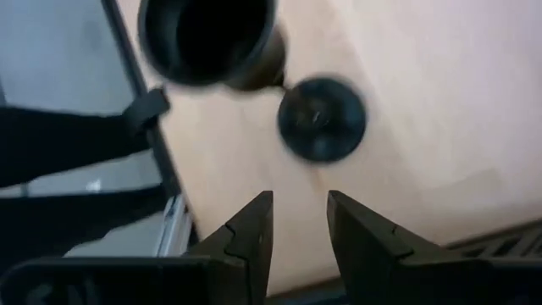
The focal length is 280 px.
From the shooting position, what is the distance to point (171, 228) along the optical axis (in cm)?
24.9

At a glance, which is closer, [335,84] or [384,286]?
[384,286]

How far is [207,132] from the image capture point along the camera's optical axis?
0.796 ft

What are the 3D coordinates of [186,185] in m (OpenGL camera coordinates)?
(-0.078, -0.029, -0.250)

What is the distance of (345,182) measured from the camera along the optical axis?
20.7 centimetres

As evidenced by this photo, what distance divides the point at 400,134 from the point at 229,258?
0.17 metres

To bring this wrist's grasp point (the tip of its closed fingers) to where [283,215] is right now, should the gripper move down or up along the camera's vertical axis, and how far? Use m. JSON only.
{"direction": "down", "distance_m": 0.032}

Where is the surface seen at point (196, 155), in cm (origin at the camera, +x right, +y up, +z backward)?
(-6.7, -0.2, -24.6)

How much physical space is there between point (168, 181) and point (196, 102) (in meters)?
0.08

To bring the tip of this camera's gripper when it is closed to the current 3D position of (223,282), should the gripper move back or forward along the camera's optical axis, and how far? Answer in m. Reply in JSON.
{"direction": "back", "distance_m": 0.068}

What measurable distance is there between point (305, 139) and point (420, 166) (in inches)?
3.27

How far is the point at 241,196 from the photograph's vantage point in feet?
0.77

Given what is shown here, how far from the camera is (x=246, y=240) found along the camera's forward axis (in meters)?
0.07

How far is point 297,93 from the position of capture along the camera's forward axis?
0.21m

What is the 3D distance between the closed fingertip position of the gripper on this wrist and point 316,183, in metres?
0.11

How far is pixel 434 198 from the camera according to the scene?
0.19 meters

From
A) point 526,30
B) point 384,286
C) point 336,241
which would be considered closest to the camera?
point 384,286

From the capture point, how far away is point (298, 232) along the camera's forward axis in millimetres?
218

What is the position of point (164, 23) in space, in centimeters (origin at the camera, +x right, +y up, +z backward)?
(-2.4, 2.9, -6.0)

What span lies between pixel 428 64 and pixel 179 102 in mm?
204

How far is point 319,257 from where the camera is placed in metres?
0.21

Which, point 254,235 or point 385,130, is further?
point 385,130

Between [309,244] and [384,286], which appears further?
[309,244]

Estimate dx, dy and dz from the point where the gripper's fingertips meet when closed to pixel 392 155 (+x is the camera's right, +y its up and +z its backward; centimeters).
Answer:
(7.6, 1.7, -8.8)

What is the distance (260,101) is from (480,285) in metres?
0.20

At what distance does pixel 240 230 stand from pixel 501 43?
211 millimetres

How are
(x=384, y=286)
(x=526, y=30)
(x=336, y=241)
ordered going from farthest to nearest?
1. (x=526, y=30)
2. (x=336, y=241)
3. (x=384, y=286)
